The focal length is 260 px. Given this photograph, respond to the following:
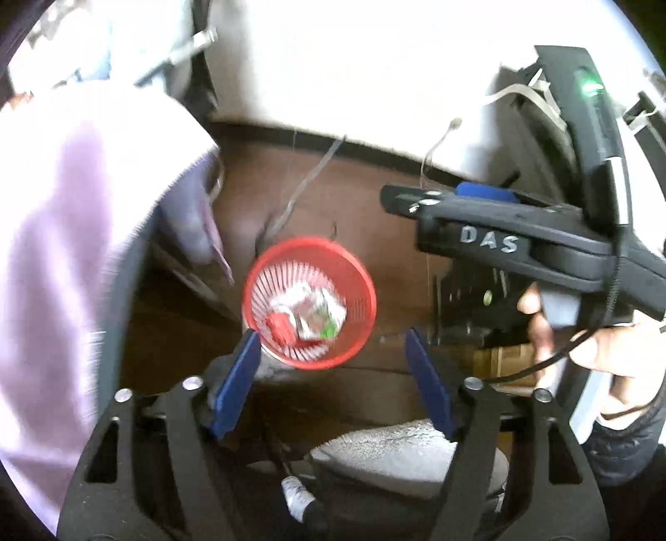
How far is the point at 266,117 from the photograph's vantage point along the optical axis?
33.51 inches

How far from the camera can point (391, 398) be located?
0.755 metres

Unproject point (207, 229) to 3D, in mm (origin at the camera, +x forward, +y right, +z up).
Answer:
(207, -111, 33)

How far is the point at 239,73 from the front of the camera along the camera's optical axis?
2.147ft

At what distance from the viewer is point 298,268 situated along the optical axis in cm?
47.9

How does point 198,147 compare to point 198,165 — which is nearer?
point 198,147

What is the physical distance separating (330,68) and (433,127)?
44.2 centimetres

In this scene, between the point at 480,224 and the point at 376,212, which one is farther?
the point at 376,212

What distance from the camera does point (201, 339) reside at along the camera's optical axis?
711 mm

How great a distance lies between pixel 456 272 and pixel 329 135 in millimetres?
704

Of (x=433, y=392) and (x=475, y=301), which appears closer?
(x=433, y=392)

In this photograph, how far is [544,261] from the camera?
70 mm

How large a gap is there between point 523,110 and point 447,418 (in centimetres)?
62.8

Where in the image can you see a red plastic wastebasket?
[310,306]

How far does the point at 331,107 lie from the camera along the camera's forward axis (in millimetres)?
802

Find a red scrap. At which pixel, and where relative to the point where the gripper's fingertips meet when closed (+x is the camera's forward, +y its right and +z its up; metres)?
(277, 327), offset (0.315, -0.100, -0.074)

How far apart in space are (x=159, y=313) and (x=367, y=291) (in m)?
0.705

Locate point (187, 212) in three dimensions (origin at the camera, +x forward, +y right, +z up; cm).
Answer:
(16.7, -11.0, 4.0)

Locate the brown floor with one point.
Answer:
(374, 199)

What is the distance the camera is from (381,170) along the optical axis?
107.0cm
